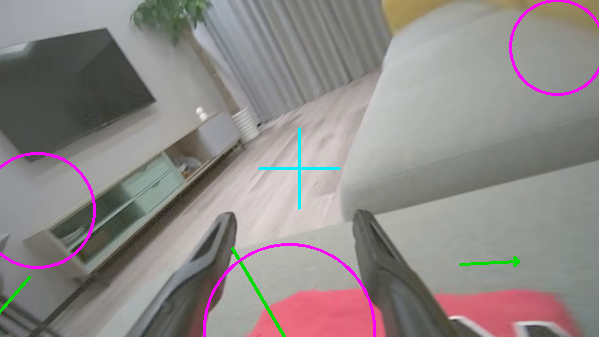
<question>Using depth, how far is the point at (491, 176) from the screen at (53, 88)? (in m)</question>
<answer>2.65 m</answer>
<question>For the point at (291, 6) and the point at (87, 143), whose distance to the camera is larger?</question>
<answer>The point at (291, 6)</answer>
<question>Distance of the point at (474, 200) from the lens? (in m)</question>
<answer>0.32 m</answer>
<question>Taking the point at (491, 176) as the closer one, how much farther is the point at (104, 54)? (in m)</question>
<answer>1.99 m</answer>
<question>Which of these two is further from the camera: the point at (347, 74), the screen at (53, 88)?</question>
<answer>The point at (347, 74)</answer>
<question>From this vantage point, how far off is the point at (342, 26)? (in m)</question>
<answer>3.41 m</answer>
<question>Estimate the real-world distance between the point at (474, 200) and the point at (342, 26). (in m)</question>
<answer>3.50 m</answer>
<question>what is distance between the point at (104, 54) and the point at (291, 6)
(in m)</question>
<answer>2.05 m</answer>
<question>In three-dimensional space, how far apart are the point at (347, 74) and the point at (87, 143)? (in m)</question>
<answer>2.79 m</answer>
